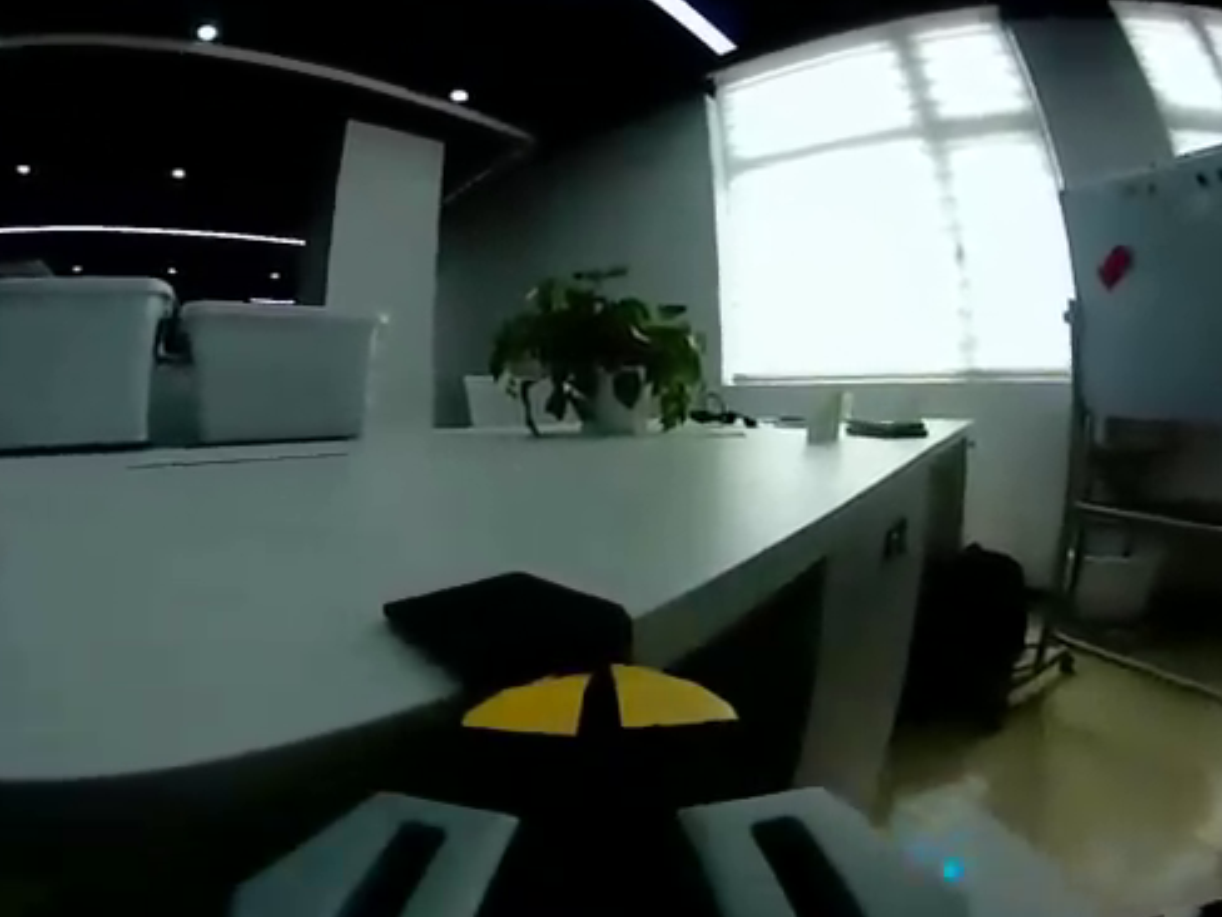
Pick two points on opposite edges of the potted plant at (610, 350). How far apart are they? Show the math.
True size ≈ 41.0 cm
Endpoints: (492, 350), (699, 350)
Apparent size = 699 − 492 = 207 px
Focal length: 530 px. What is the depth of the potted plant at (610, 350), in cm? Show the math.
Distance from the camera = focal length × true size / apparent size = 530 × 41.0 / 207 = 105.0 cm
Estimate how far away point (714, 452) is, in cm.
61.3
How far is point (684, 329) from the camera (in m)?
1.01
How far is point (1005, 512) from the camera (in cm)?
166.2
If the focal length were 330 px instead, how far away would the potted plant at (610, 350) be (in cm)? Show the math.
Distance from the camera = focal length × true size / apparent size = 330 × 41.0 / 207 = 65.4 cm
